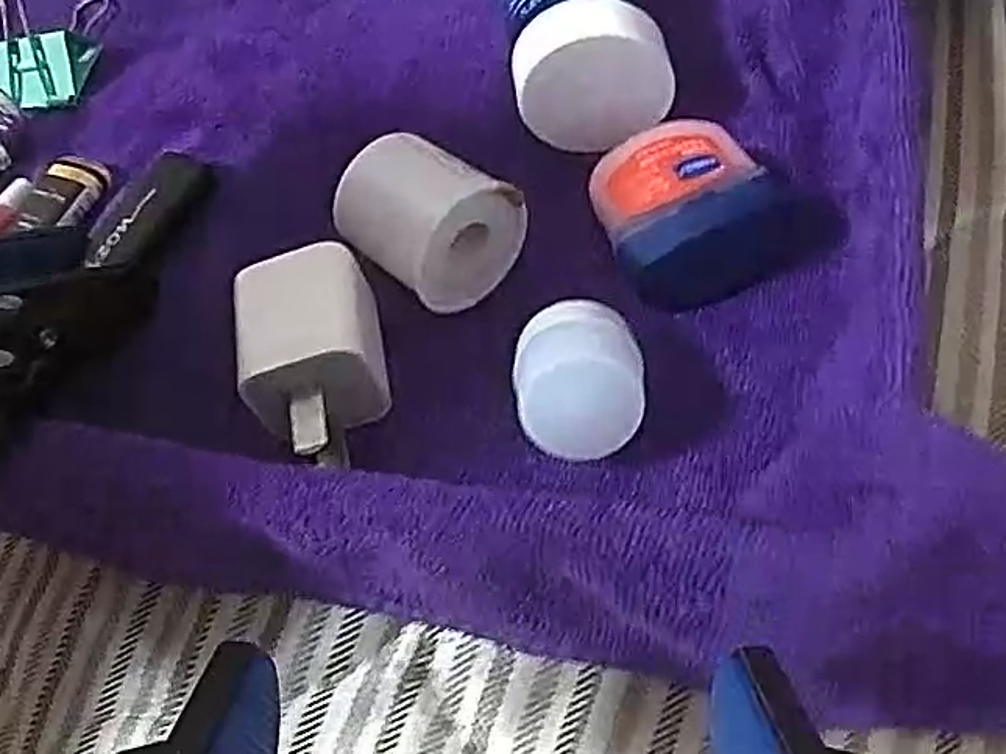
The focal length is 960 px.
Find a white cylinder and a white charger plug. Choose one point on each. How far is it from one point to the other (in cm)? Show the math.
White cylinder: at (418, 214), depth: about 18.7 cm
White charger plug: at (306, 320), depth: about 18.0 cm
Difference across the image: about 3.0 cm
Depth difference = 18.7 - 18.0 = 0.7 cm
Total distance = sqrt(difference across the image^2 + depth difference^2) = sqrt(3.0^2 + 0.7^2) = 3.1 cm
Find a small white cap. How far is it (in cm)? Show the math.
Location: (574, 369)
Edges: (579, 300), (579, 461)
Size in the image = 461 - 300 = 161 px
True size: about 2.9 cm
Depth = focal length * true size / size in the image = 960 * 2.9 / 161 = 17.3 cm
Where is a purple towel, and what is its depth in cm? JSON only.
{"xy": [791, 503], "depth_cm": 13.6}
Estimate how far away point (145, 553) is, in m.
0.186
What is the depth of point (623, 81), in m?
0.200
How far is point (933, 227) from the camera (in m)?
0.193
